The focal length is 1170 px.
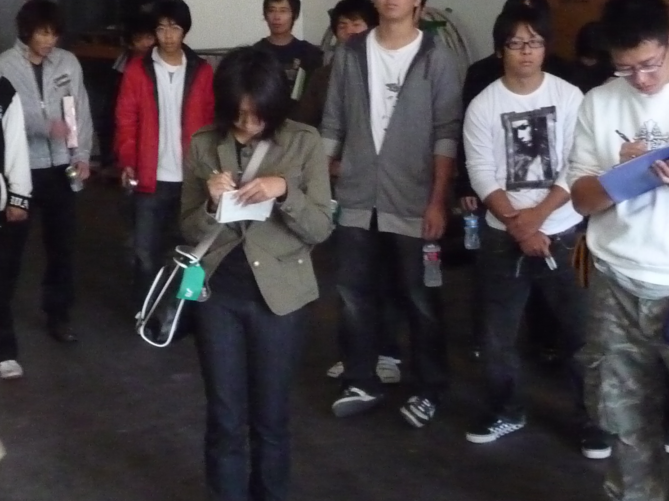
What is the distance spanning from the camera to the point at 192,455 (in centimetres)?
428

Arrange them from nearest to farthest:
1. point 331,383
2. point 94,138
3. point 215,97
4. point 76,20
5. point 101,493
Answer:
1. point 215,97
2. point 101,493
3. point 331,383
4. point 94,138
5. point 76,20

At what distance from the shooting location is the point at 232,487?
3342 millimetres

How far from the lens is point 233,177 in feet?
10.5

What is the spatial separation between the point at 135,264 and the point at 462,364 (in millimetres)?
1721

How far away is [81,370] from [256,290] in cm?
224

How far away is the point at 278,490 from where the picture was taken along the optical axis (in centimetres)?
348

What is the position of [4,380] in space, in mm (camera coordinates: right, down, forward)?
(-1456, 576, 5076)

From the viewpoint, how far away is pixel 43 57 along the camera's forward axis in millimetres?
5418

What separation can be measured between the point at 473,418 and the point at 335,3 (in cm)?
479

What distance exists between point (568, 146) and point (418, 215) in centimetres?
69

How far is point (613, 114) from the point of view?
327 cm

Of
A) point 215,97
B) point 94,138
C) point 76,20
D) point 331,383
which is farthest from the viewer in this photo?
point 76,20

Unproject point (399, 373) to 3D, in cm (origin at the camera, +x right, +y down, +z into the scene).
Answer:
(27, 52, 512)

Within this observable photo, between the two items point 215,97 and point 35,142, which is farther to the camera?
point 35,142

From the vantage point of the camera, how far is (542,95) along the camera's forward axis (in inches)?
164

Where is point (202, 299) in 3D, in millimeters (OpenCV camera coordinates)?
(-367, 136, 3234)

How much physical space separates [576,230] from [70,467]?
197 cm

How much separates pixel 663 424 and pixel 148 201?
283 cm

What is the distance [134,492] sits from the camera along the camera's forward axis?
13.0 feet

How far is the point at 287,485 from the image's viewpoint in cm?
352

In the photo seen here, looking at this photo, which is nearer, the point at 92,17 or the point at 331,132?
the point at 331,132

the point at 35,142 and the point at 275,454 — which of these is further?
the point at 35,142
